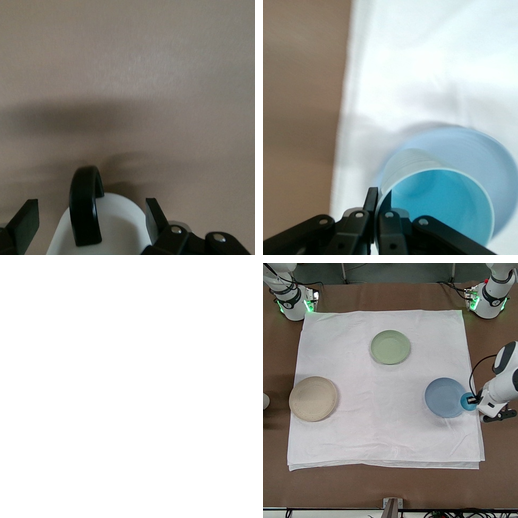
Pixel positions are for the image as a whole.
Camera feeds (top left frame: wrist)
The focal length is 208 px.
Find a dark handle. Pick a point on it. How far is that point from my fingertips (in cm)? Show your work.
Where the fingertips would meet: at (91, 204), depth ≈ 16.4 cm
Dark handle: at (85, 211), depth ≈ 12.3 cm
Ahead = object depth − fingertip depth = 12.3 − 16.4 = -4.1 cm
Right of the fingertips ≈ -0.1 cm
Down from the fingertips ≈ -1.0 cm
Total distance = √(ahead² + right² + down²) = √((-4.1)² + (-0.1)² + (-1.0)²) = 4.2 cm
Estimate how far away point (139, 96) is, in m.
0.18
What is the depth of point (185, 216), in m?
0.20
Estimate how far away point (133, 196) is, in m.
0.20
